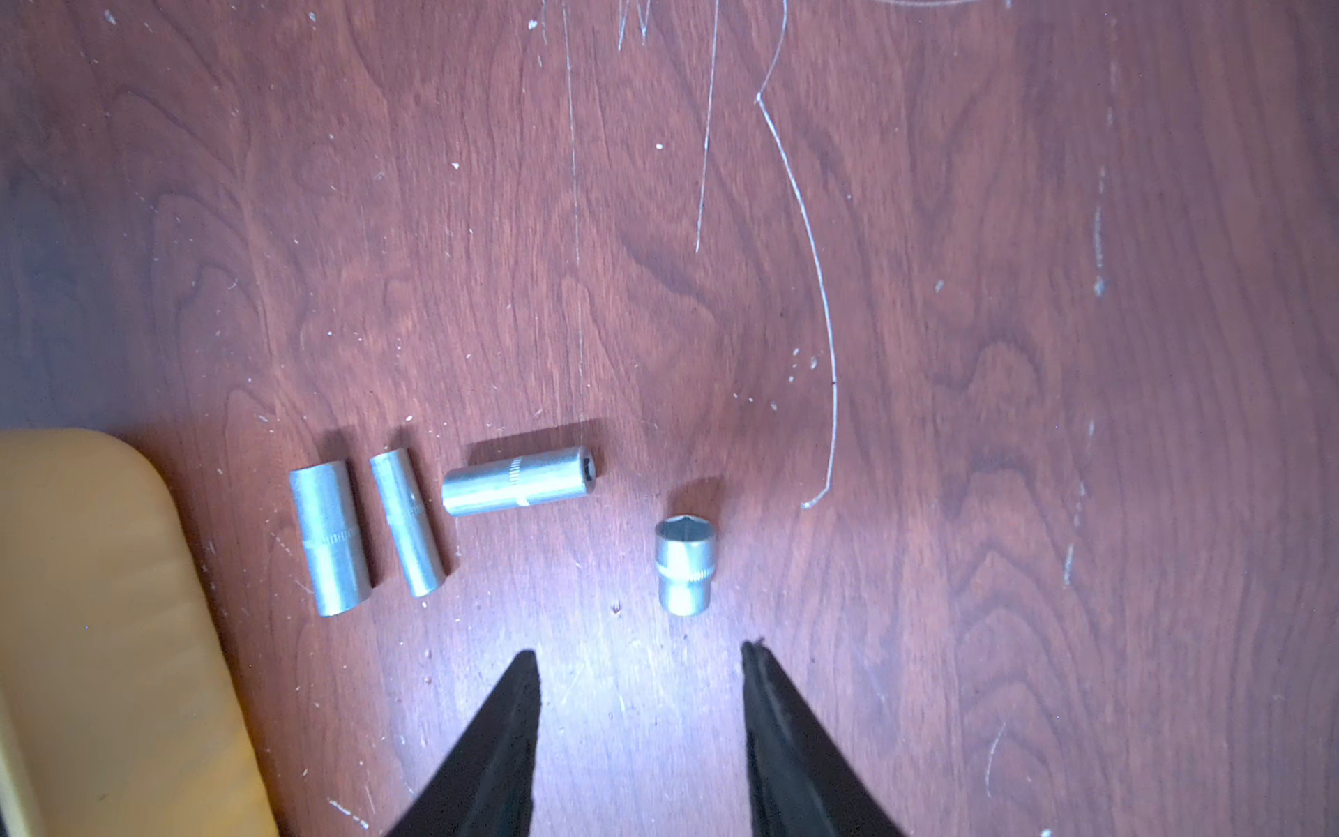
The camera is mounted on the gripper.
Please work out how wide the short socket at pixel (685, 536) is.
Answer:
Around 0.7 inches.
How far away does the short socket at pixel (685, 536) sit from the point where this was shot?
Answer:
Around 5.3 inches.
